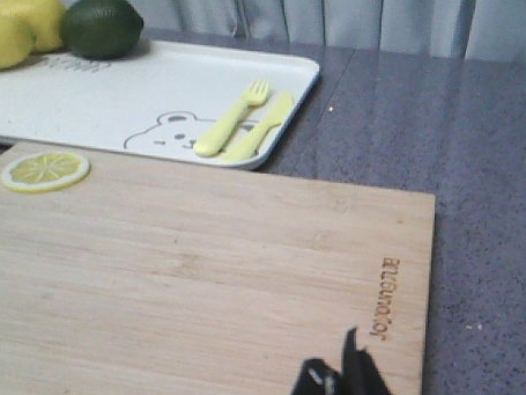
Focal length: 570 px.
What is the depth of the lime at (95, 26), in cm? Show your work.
True size ≈ 8.6 cm
Endpoints: (61, 26), (142, 26)
Apparent size = 142 − 61 = 81 px
Distance = focal length × true size / apparent size = 570 × 8.6 / 81 = 60.5 cm
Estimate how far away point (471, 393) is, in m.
0.288
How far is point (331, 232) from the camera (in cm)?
37.0
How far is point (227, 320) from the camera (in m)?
0.301
